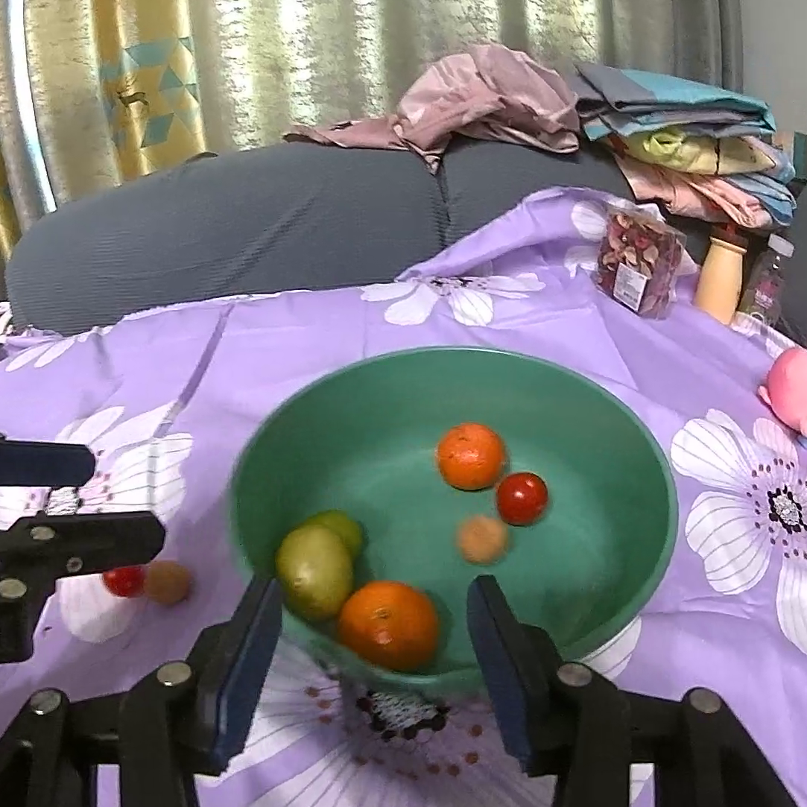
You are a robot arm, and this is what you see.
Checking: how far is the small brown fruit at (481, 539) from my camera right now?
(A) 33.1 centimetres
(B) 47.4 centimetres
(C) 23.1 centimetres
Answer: (C) 23.1 centimetres
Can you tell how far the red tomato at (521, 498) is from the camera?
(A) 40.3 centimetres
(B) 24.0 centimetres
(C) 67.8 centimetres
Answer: (B) 24.0 centimetres
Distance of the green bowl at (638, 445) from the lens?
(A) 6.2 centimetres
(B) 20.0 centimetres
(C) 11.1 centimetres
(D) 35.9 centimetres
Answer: (B) 20.0 centimetres
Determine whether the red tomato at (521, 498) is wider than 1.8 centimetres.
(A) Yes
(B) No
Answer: (A) Yes
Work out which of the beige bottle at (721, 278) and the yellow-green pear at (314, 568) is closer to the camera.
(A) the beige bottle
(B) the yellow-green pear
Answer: (B) the yellow-green pear
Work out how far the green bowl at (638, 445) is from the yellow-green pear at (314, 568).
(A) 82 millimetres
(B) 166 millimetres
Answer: (B) 166 millimetres
